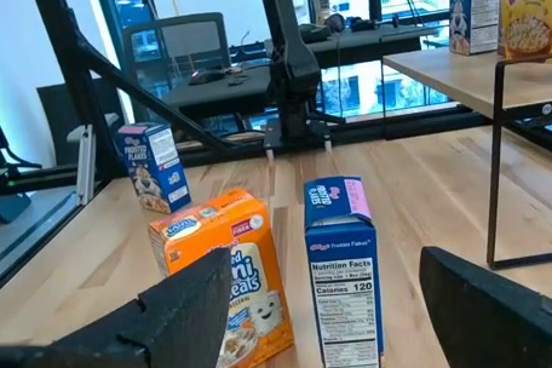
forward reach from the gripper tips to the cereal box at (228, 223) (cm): 13.7
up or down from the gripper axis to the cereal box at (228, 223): down
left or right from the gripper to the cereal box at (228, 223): left
